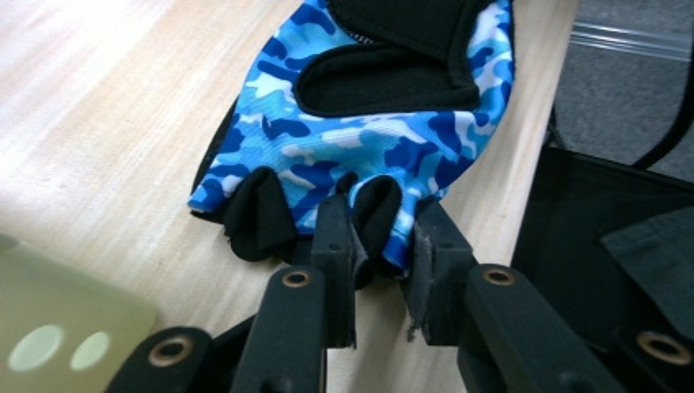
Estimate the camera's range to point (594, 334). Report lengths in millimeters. 182
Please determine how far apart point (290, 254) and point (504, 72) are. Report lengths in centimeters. 7.3
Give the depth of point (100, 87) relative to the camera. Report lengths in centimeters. 16.4
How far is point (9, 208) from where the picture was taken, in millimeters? 137
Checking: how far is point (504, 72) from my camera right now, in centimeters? 8.9
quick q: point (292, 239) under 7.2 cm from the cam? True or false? false
